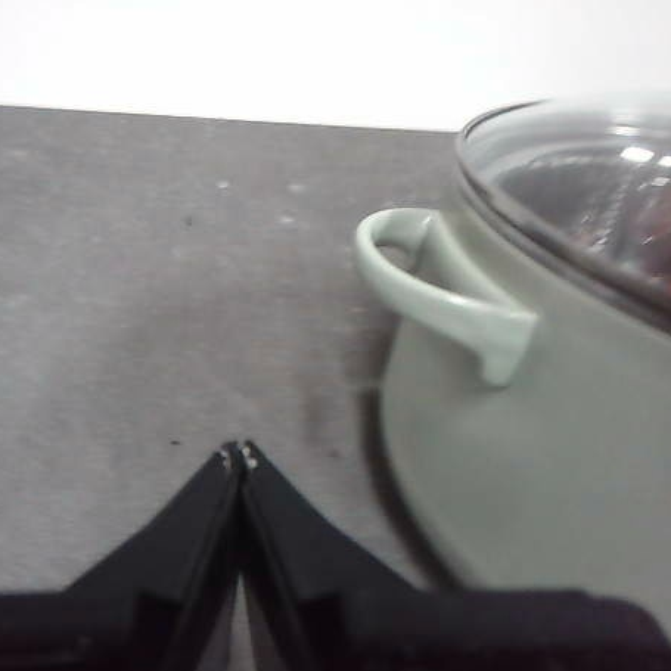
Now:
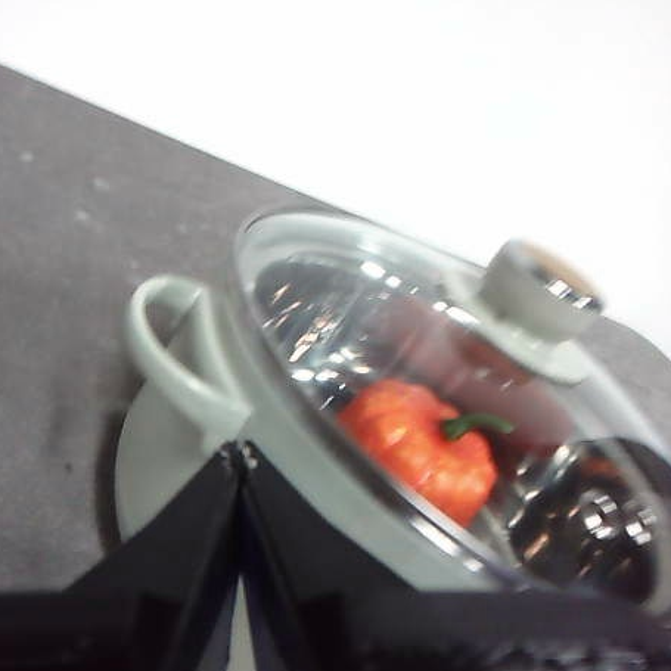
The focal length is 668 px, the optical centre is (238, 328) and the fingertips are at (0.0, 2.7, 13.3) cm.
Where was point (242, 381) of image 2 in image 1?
[516, 286]
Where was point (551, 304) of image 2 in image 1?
out of view
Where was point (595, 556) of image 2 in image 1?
out of view
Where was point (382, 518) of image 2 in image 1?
out of view
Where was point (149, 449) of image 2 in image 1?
[420, 404]
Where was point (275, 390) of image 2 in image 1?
[565, 279]
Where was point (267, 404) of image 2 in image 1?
[558, 300]
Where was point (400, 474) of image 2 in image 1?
out of view
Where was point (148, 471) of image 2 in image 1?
[426, 429]
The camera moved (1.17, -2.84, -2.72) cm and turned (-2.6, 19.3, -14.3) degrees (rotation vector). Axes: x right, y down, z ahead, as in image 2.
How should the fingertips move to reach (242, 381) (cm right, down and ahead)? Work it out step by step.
In image 1: (516, 286)
Lens distortion: small
Corrected for the turn = (516, 286) rotated by (2.6, -19.3, 14.3) degrees = (284, 298)
Parallax in y = 298 - 381 = -83 px
Pixels from centre = 298 - 328 = -30 px
Depth = (focal length · move down - pixels from centre · move ahead) / parallax = (668 · (-2.84) - (-30) · (-2.72)) / (-83) = (-1897.12 - 81.6) / (-83) = -1978.72 / (-83) = 23.8 cm
Right of the camera = (x - centre x) · depth / focal length = (242 - 238) · 23.8 / 668 = 0.1 cm
Down from the camera = (y - centre y) · depth / focal length = (381 - 328) · 23.8 / 668 = 1.9 cm
From the fingertips = (right, down, depth) - fingertips = (0.1, 1.9, 23.8) - (0.0, 2.7, 13.3) = (0.1, -0.8, 10.5) cm
Between the fingers? no
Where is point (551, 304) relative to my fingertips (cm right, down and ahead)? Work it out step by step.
In image 1: out of view, so can't triangulate
Depth by eye ≈ 25.5 cm
Right of the camera = (x - centre x) · depth / focal length = (551 - 238) · 25.5 / 668 = 11.9 cm
Down from the camera = (y - centre y) · depth / focal length = (304 - 328) · 25.5 / 668 = -0.9 cm
From the fingertips = (right, down, depth) - fingertips = (11.9, -0.9, 25.5) - (0.0, 2.7, 13.3) = (11.9, -3.6, 12.2) cm
Between the fingers? no
